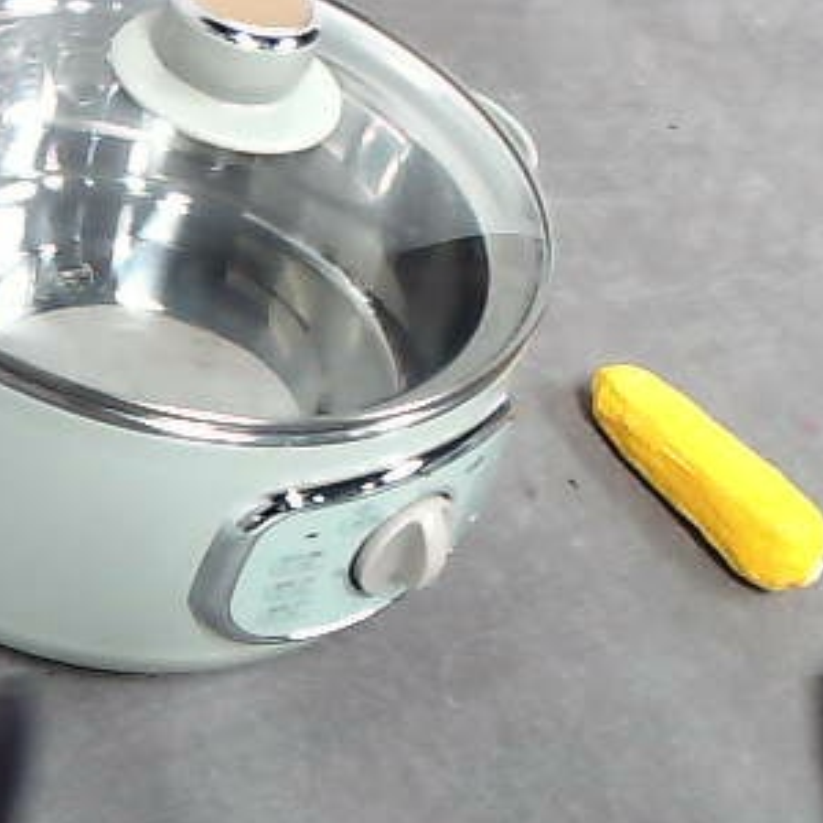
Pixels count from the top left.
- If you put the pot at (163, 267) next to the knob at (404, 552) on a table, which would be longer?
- The pot
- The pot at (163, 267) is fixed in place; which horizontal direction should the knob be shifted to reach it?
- Left
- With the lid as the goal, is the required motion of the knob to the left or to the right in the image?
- Left
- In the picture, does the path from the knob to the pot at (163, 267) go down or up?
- Up
